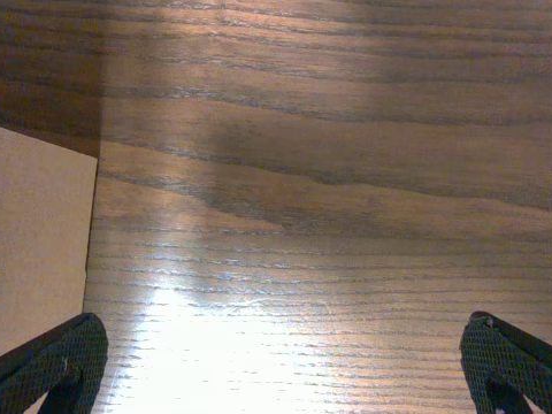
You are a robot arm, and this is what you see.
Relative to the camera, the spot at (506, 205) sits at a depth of 15.2 cm.
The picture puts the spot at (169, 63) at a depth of 15.3 cm.
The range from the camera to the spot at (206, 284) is 15.1 cm.
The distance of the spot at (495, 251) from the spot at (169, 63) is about 15.4 cm.
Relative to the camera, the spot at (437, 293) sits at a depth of 15.1 cm.
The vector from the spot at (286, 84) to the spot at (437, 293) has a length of 10.5 cm.
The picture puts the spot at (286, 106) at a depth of 15.3 cm.
